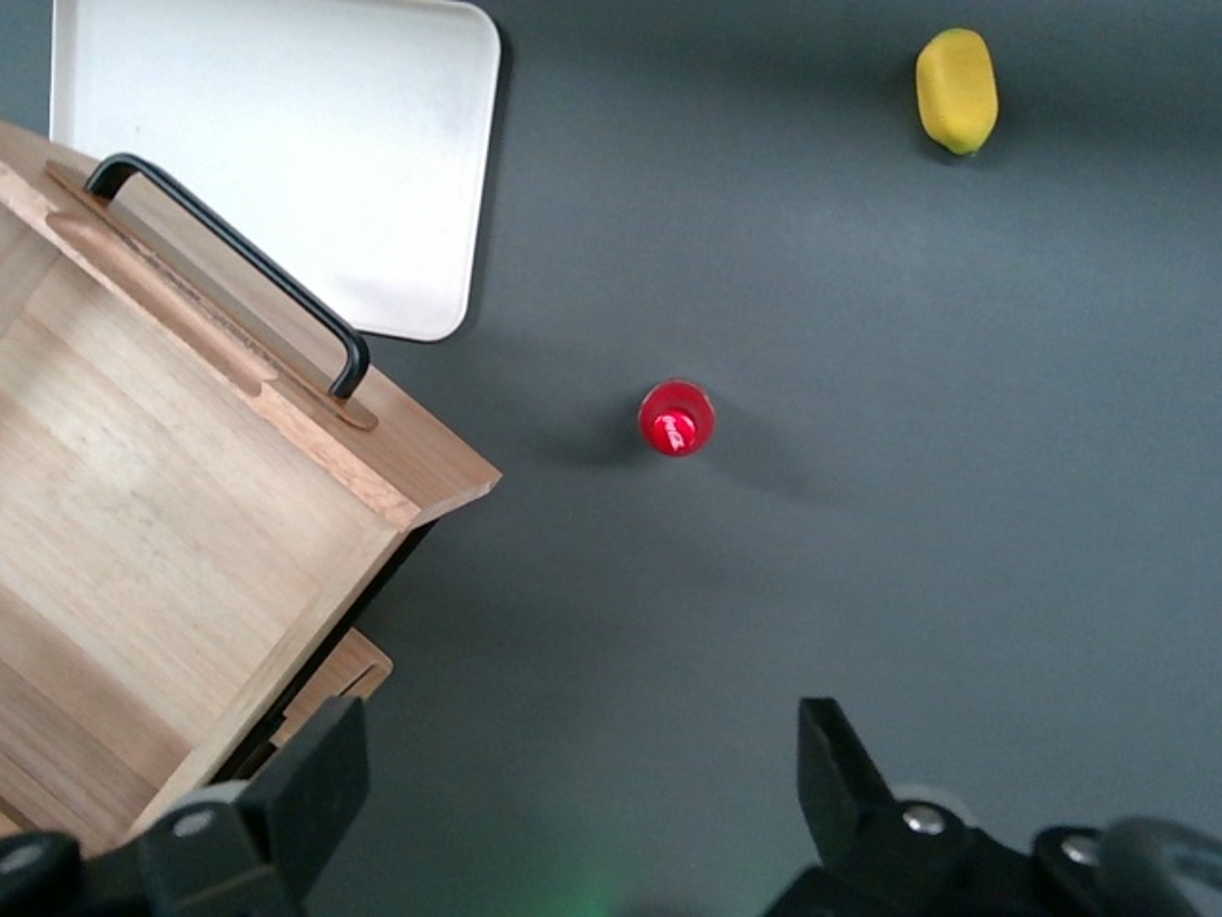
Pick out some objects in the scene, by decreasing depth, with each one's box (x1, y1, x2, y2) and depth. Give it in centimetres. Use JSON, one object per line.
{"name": "white tray", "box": [50, 0, 500, 340], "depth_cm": 61.2}
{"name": "yellow mango", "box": [916, 29, 999, 155], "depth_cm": 52.6}
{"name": "wooden drawer", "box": [0, 126, 498, 852], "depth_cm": 44.6}
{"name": "red cup", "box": [638, 378, 716, 457], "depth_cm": 43.6}

